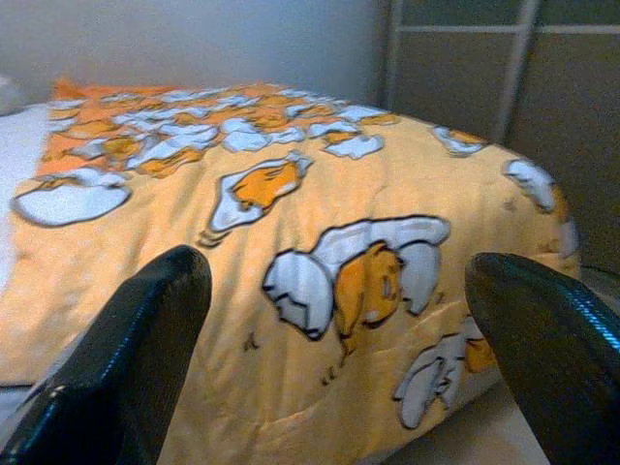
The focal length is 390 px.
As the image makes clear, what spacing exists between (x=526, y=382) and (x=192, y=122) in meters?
0.978

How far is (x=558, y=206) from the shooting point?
741mm

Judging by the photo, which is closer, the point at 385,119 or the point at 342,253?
the point at 342,253

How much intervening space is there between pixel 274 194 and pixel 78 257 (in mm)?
261

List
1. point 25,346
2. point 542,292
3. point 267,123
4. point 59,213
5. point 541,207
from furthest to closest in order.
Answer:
point 267,123, point 541,207, point 59,213, point 25,346, point 542,292

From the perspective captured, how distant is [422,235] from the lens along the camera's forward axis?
57.2 centimetres

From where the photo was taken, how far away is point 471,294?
105 mm

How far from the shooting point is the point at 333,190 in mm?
602

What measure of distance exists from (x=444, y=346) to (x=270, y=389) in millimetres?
315

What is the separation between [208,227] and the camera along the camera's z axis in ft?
1.605

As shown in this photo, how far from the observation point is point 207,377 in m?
0.418

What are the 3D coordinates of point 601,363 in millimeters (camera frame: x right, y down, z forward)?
(45, 21, 61)

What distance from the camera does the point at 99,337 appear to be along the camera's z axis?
0.062 m

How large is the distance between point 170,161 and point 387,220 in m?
0.396

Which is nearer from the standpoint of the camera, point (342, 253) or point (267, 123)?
point (342, 253)

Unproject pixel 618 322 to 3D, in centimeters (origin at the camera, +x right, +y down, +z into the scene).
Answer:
(5.1, 1.5, 6.5)

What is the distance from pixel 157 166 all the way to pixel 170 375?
0.656 metres

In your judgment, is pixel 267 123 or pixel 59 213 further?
pixel 267 123

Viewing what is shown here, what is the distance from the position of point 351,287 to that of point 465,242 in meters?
0.222

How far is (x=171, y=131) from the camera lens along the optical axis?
0.882 metres

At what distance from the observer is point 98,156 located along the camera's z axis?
2.395ft

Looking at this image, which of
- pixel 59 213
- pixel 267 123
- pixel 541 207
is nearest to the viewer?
pixel 59 213

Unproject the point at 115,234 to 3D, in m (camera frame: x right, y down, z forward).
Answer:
(-0.227, 0.006, 0.462)
